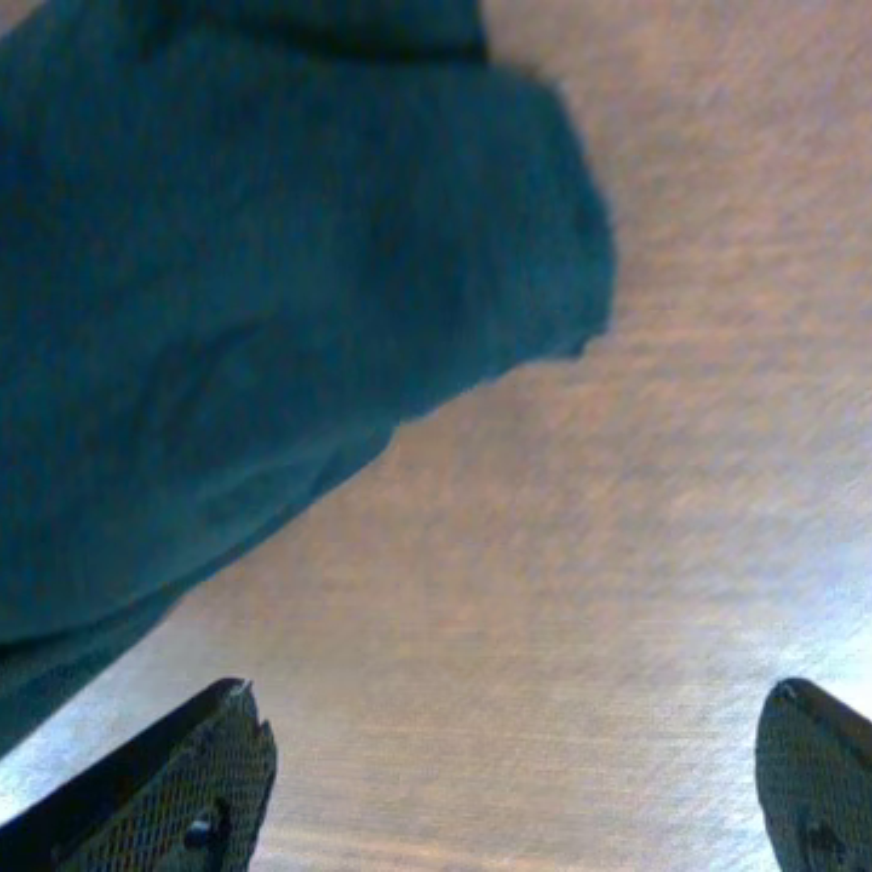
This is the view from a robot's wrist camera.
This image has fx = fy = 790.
[request] camera to the dark garment at (x=228, y=226) distance pls
I need it in centimetres.
[reply] 20.5
[request] What's the vertical misalignment between the gripper heading and the dark garment at (x=228, y=226), seen in the wrist cam? I need it in centimetres. Count up as positive.
[reply] 3.5
[request] left/right distance from the fingertips to the dark garment at (x=228, y=226)
I need it in centimetres. Use signs: + is right.
[reply] -7.4
